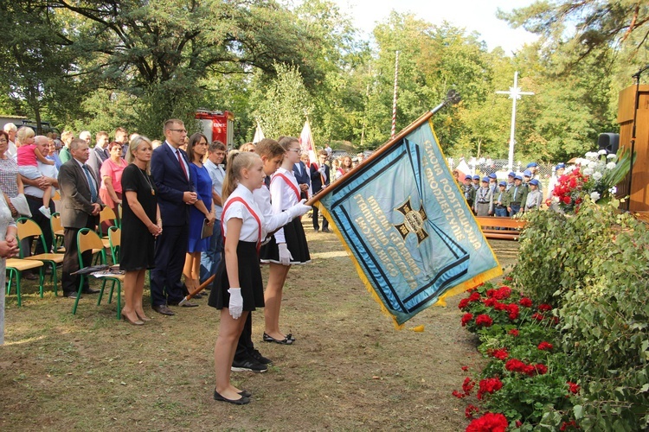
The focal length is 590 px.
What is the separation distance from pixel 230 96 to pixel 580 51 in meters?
36.9

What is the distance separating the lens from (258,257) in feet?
15.1

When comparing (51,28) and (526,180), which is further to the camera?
(51,28)

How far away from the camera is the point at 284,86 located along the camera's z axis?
2206 cm

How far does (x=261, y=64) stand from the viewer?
29828 millimetres

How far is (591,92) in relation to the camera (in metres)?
37.0

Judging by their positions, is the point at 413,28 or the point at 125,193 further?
the point at 413,28

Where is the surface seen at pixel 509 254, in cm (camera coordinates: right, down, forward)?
(413, 86, 1309)

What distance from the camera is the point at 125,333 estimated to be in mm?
6086

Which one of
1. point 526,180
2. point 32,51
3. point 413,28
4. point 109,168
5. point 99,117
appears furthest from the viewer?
point 413,28

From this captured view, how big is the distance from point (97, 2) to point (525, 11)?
1886 centimetres

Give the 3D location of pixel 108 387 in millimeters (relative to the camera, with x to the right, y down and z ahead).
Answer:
(-1737, 1382, 4715)

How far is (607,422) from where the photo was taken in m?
2.90

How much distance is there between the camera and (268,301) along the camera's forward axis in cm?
588

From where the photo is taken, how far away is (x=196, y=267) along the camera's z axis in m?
8.05

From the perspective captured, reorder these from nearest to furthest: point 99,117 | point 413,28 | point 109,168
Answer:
point 109,168 → point 99,117 → point 413,28

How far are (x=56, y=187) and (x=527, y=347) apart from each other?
7399 mm

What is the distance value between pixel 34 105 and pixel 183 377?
2302 cm

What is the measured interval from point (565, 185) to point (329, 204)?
18.6ft

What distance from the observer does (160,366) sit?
206 inches

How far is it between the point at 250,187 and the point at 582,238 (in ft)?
10.3

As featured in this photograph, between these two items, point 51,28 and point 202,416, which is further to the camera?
point 51,28

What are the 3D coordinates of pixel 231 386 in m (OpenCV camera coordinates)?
(-0.73, 1.35, 4.62)
